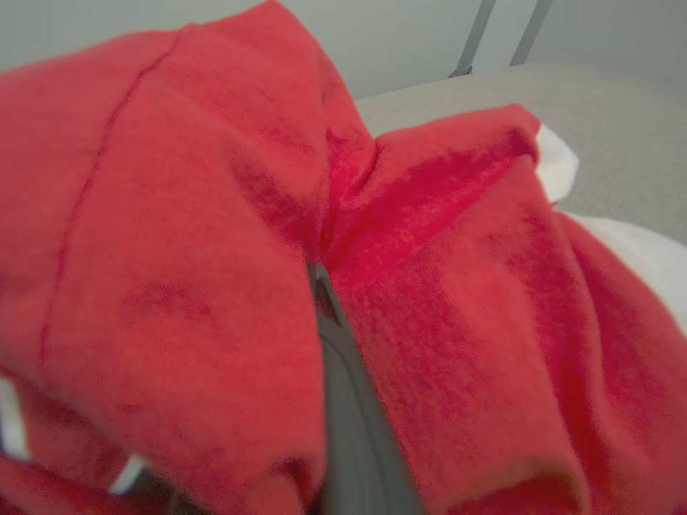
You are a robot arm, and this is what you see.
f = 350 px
What's the camera depth reading for the point at (677,52)?
[A] 135.1 cm
[B] 70.7 cm
Answer:
[B]
How far away does the point at (436,67) sit from the point where this was shot?
[A] 90.9 cm
[B] 153.1 cm
Answer:
[A]
I'd like to know the distance between the point at (650,49) and the point at (436,67).
[A] 425.5 cm
[B] 197.7 cm
[C] 91.8 cm
[D] 42.7 cm
Answer:
[D]
What's the depth of the point at (611,54) in this frame?
[A] 323.7 cm
[B] 159.6 cm
[C] 78.7 cm
Answer:
[C]
Find the real distance, not the image one, between the point at (677,52) and the point at (653,24).
[A] 2.6 cm
[B] 4.3 cm
[C] 7.3 cm
Answer:
[C]
Not the pixel distance, the real one: how far is the point at (660,67) from the point at (629,40)?
[A] 20.3 cm
[B] 30.6 cm
[C] 13.4 cm
[D] 8.9 cm
Answer:
[D]
